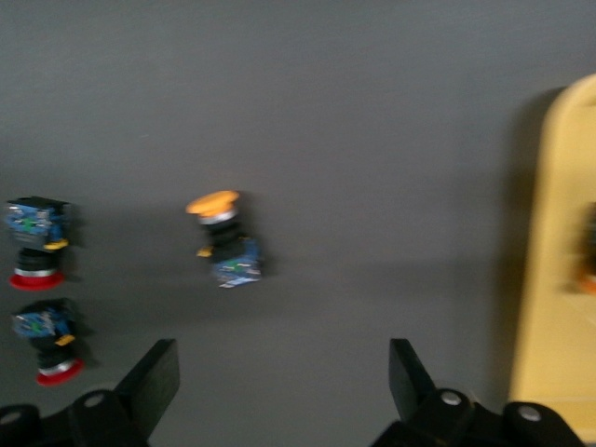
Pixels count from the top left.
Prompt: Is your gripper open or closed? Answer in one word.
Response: Open

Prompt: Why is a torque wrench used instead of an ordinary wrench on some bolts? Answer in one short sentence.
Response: It lets the user tighten a bolt to a specific torque without over-tightening it.

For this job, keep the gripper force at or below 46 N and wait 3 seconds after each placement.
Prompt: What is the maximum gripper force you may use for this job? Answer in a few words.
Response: 46 N

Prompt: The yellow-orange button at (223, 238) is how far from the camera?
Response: around 30.1 centimeters

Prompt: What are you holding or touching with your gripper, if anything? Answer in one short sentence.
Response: I am not holding or touching anything.

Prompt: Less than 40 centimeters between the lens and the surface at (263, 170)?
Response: yep

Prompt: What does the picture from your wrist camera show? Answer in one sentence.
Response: Several small black-and-blue parts with red or orange caps lie around a grey surface, with a yellow tray at the right and two black gripper fingers at the bottom.

